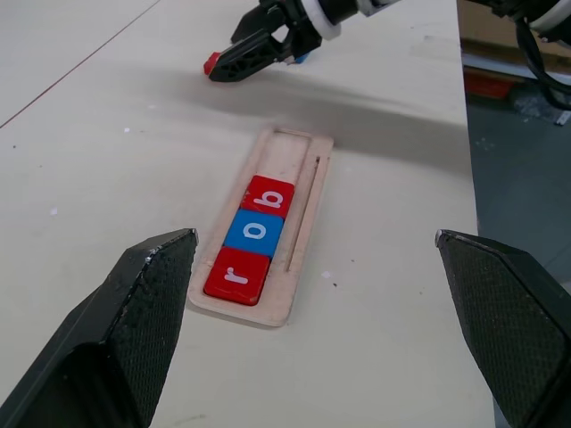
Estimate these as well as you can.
(1) I'm wondering how far point column 219, row 318 is from point column 366, row 100.
1: 23.3 centimetres
2: 10.6 centimetres
Solution: 1
(2) I'm wondering how far point column 16, row 204 is from point column 321, row 307.
1: 10.0 centimetres
2: 19.8 centimetres
3: 39.1 centimetres
Solution: 2
(3) I'm wondering how far point column 251, row 339 is from point column 290, row 161.
1: 41.1 centimetres
2: 13.1 centimetres
3: 28.1 centimetres
4: 19.2 centimetres
Solution: 2
